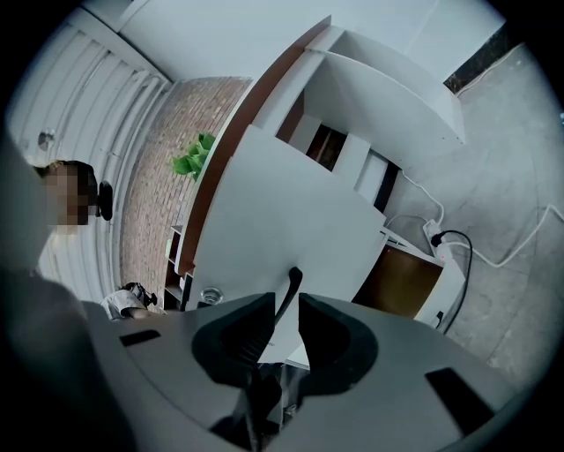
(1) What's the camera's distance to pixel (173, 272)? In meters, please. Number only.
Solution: 0.929
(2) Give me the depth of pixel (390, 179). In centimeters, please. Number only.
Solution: 71.4
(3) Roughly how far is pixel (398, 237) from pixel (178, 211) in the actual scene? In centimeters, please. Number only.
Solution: 138.3
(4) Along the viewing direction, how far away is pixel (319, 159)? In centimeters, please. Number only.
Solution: 79.7
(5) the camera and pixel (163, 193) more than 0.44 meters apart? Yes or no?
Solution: Yes.
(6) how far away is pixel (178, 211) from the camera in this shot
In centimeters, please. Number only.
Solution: 96.2
